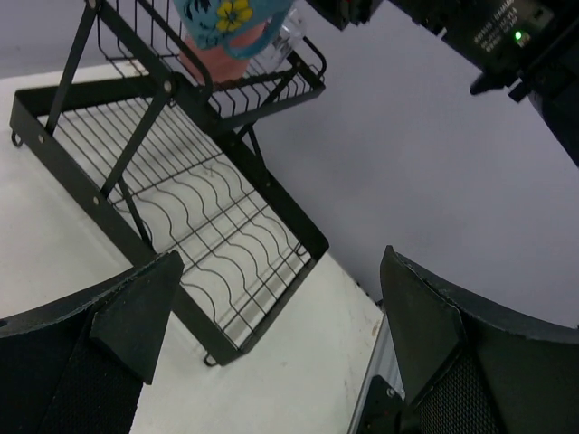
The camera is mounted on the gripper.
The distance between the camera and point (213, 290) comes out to 49.1 cm.
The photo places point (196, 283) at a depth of 48.2 cm.
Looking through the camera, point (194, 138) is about 63.1 cm away.
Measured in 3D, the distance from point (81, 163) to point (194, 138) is 20.6 cm.
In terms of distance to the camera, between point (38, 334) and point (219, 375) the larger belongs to point (219, 375).
